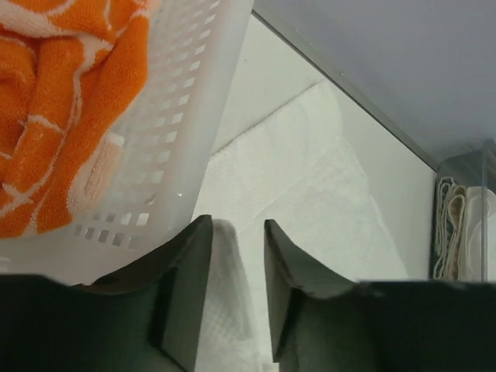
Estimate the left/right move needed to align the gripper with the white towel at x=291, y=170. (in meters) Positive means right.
0.053
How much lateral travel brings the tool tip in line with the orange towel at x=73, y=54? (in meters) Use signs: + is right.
-0.087
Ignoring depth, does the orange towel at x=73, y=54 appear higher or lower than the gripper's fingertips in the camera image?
higher
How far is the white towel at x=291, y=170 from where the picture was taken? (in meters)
0.336
